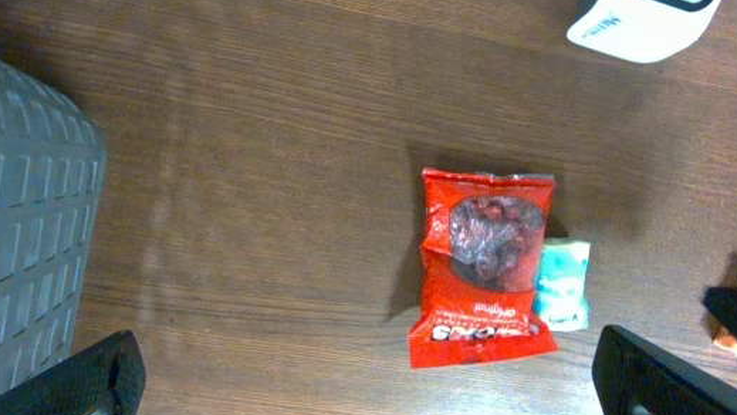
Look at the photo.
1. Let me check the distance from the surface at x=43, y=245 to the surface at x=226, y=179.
14.1 centimeters
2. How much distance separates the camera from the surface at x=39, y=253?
26.1 centimeters
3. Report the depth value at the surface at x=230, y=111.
37.6 centimeters
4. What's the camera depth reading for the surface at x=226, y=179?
38.0 centimeters
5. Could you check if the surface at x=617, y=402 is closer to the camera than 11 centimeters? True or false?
true
